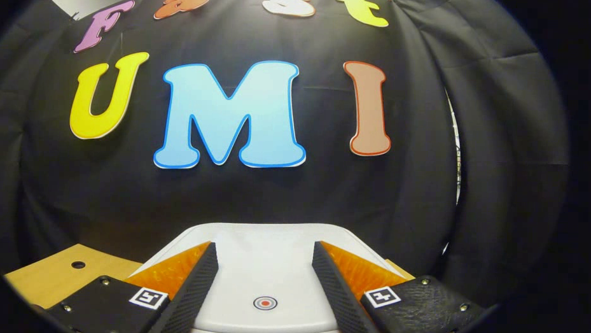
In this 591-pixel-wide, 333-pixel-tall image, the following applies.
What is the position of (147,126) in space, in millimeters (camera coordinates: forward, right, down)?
(390, -362, -114)

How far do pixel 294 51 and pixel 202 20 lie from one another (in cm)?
33.2

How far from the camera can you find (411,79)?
56.0 centimetres

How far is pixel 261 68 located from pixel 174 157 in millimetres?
325

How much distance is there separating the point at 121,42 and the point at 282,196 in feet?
2.612

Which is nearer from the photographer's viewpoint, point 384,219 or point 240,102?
point 240,102

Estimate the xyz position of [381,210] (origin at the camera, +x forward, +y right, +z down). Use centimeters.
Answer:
(56.9, 26.9, 15.2)

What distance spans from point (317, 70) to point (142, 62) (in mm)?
505

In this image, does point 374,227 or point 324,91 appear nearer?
point 324,91

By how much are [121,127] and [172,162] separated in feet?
0.668

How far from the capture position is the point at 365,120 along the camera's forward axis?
0.515m

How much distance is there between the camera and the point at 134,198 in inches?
15.34

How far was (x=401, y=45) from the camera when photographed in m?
0.563

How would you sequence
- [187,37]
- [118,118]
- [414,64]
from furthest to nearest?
[414,64] → [187,37] → [118,118]

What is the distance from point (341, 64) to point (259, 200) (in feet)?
1.557

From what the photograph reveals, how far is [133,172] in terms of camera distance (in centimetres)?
38.5

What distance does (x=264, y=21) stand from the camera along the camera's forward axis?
18.16 inches

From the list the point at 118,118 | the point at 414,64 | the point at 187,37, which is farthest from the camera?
the point at 414,64

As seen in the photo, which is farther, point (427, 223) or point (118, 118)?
point (427, 223)

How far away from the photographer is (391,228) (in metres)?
0.584

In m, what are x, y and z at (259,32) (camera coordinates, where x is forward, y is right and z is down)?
(0.455, -0.085, -0.440)

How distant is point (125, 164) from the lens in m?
0.379

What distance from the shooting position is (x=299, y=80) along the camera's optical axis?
46.4cm
